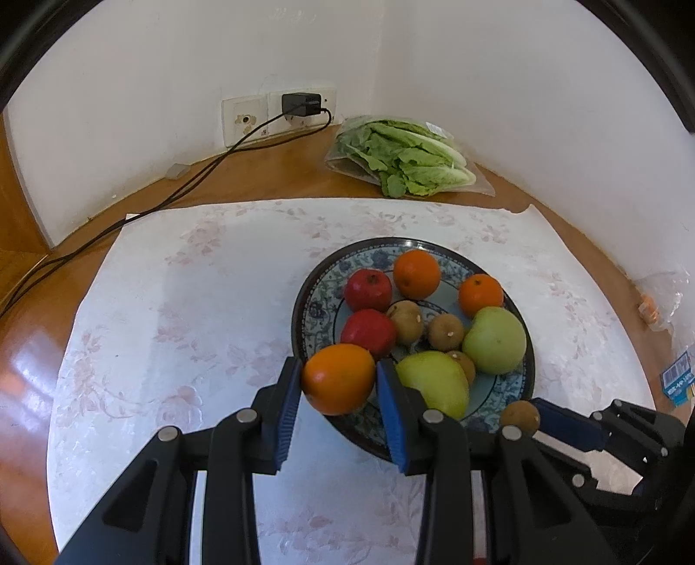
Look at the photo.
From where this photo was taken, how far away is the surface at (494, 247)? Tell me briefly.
266 millimetres or so.
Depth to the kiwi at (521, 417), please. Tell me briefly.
Approximately 100 millimetres.
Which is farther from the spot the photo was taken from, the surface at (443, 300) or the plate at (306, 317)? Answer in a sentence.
The surface at (443, 300) is more distant.
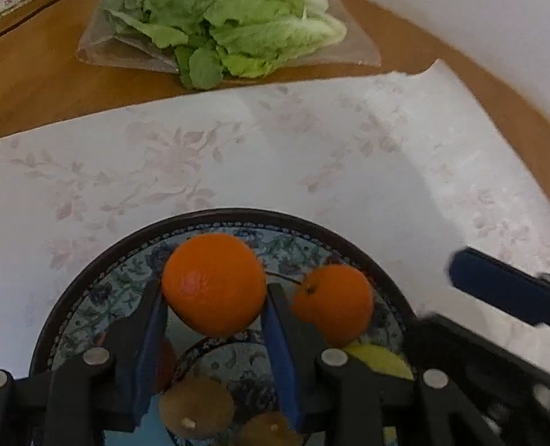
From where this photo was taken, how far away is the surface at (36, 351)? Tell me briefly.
104 millimetres or so.
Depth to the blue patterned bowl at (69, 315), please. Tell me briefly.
Approximately 118 millimetres.
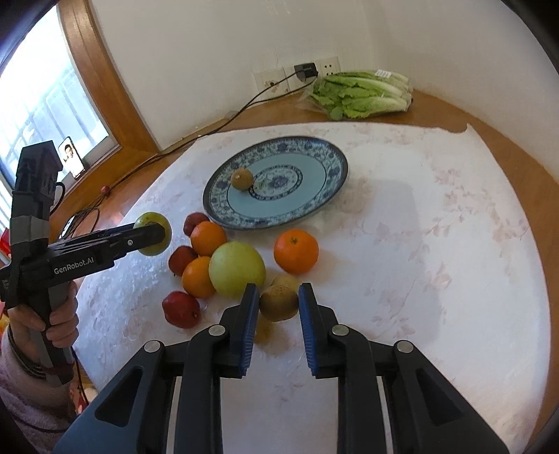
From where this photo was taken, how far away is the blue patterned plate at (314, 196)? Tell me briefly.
221 millimetres or so.
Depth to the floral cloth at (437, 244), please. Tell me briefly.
Approximately 153 millimetres.
